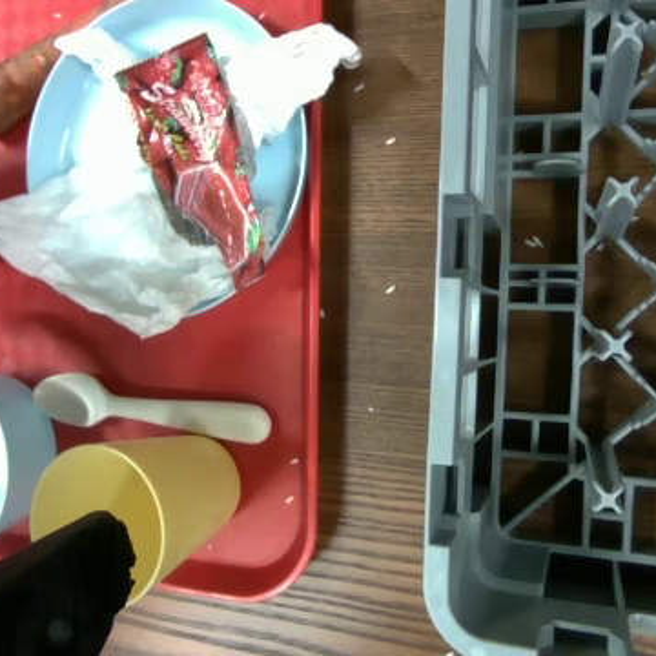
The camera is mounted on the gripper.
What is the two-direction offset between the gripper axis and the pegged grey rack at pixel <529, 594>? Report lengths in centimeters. 5.1 cm right, then 13.0 cm down
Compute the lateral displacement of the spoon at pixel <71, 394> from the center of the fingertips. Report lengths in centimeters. 20.5 cm left
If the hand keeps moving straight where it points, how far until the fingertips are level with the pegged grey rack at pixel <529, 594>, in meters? 0.103 m
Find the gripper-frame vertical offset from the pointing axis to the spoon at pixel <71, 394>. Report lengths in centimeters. 11.6 cm down
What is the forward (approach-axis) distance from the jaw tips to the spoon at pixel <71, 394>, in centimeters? 23.7 cm
